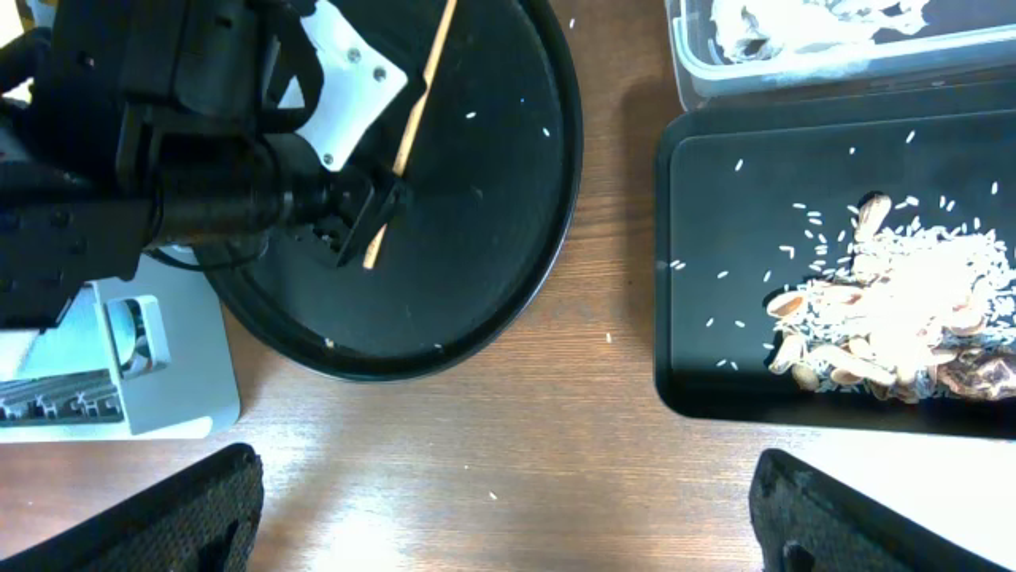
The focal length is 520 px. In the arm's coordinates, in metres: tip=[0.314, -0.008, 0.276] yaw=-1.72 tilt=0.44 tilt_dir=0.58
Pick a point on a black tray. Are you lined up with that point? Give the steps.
Black tray: at (727, 220)
Where the gripper would land: (626, 294)
Gap right in the image ~ 0.064 m
Gap up in the image ~ 0.052 m
Image right, in the arm's axes = (cos(yaw), sin(yaw)) = (cos(-1.72), sin(-1.72)) = (-0.149, -0.989)
Image up, in the arm's axes = (-sin(yaw), cos(yaw)) = (0.989, -0.149)
Move = gap right * image right + gap up * image up = 0.064 * (-0.149, -0.989) + 0.052 * (0.989, -0.149) = (0.042, -0.071) m
Target = tip + move = (0.314, -0.008) + (0.042, -0.071) = (0.356, -0.079) m
Length of the move = sqrt(0.042**2 + (-0.071)**2) = 0.082 m
Lined up (within 0.02 m)? 0.082 >= 0.02, so no
